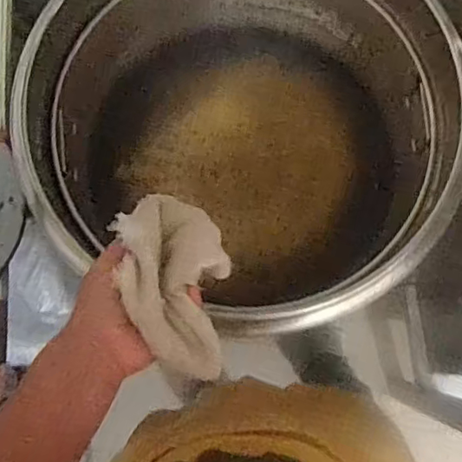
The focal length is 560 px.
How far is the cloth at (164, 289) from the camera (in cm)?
46.1
